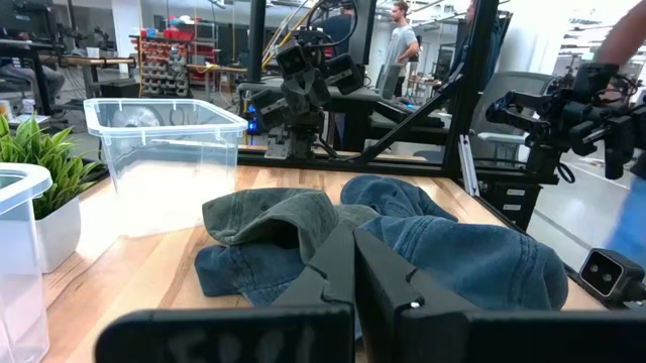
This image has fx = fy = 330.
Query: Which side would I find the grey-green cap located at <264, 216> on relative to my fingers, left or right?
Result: Left.
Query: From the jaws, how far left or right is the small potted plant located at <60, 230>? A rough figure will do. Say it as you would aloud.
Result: Thirty centimetres to the left.
